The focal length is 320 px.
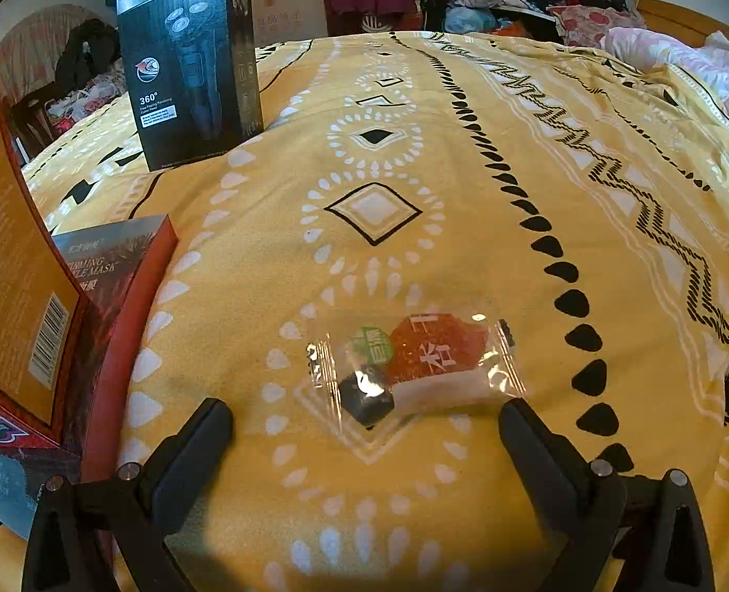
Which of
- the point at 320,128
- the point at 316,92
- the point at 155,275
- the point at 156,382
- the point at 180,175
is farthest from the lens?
the point at 316,92

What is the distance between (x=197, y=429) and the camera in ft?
0.26

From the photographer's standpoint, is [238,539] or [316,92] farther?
[316,92]

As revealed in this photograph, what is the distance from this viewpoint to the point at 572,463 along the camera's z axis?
0.193 ft

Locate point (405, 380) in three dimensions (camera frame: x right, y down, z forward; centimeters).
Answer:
(1.3, 2.7, 10.2)

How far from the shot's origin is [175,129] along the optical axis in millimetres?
197

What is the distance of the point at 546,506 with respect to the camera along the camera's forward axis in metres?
0.06

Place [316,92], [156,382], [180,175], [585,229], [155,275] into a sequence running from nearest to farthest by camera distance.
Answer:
[156,382]
[155,275]
[585,229]
[180,175]
[316,92]

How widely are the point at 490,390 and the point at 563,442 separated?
0.03 meters

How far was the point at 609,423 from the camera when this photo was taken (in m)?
0.09

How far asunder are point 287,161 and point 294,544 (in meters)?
0.20

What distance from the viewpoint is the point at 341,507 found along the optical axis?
77mm

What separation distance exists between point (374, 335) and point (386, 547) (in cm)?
7.1

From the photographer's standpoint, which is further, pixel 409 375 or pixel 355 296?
pixel 355 296

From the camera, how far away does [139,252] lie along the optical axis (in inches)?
5.12

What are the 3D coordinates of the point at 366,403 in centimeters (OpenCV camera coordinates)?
(0.1, 3.4, 9.7)

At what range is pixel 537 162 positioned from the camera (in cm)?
21.3

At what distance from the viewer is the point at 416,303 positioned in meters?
0.12

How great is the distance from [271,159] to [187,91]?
100mm

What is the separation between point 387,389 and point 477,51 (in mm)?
871

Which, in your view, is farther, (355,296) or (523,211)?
(523,211)

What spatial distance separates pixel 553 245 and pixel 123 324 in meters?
0.21

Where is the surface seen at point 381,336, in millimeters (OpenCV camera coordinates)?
(6, 14, 113)
